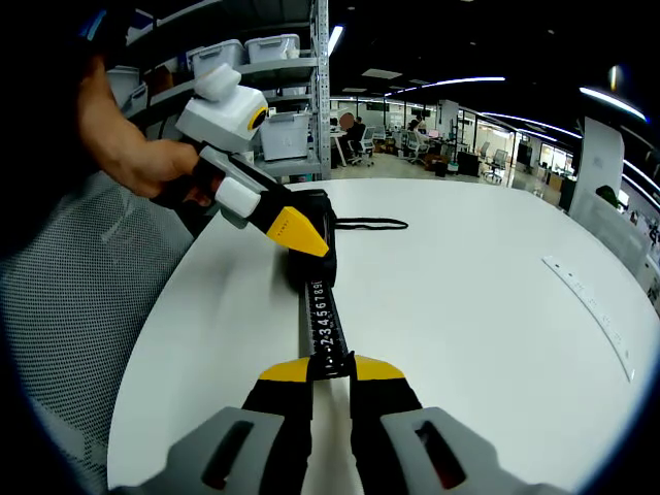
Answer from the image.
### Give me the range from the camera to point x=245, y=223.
7.4 inches

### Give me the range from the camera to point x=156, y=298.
8.8 inches

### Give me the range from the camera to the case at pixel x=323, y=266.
7.6 inches

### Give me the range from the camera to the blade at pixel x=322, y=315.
5.9 inches

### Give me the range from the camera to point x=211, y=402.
4.4 inches

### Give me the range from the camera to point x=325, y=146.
36.2 inches

